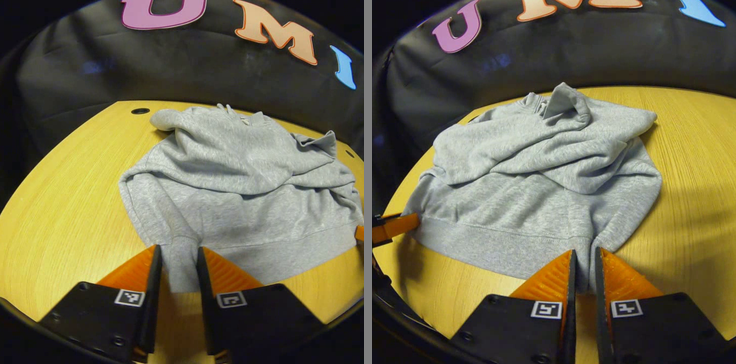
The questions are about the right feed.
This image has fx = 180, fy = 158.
Find the distance between the table at pixel (726, 201) and the camera. (Unit: cm) A rough figure will do. Leave out the unit.
Answer:
12
Please identify which of point (707, 112) and point (582, 258) is nearest the camera.
Answer:
point (582, 258)
Point (674, 105) further away than point (491, 225)? (Y/N)
Answer:
Y
closer to camera: point (475, 291) or point (563, 122)?
Answer:
point (475, 291)
Depth reading at point (490, 283) in cm? A rough figure will do. Leave out the unit.
Answer:
15
